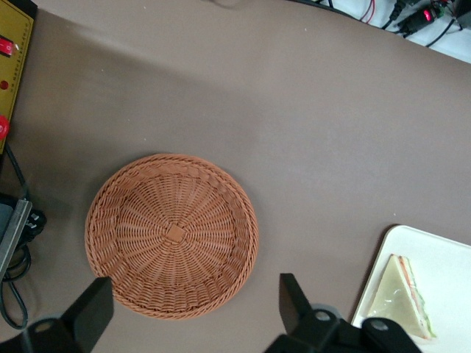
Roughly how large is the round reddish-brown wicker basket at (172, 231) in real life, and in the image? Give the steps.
Physical span ~ 29.1 cm
Edges: (85, 236), (257, 236)
Apparent span = 257 - 85 = 172 px
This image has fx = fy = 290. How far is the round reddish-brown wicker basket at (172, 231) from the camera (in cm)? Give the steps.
Distance from the camera = focal length * physical span / apparent span = 290 * 29.1 / 172 = 49.1 cm
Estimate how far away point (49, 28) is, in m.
0.483
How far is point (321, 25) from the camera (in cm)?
51.7
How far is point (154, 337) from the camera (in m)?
0.566
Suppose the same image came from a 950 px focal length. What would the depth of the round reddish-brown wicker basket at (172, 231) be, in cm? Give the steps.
Distance from the camera = focal length * physical span / apparent span = 950 * 29.1 / 172 = 160.7 cm
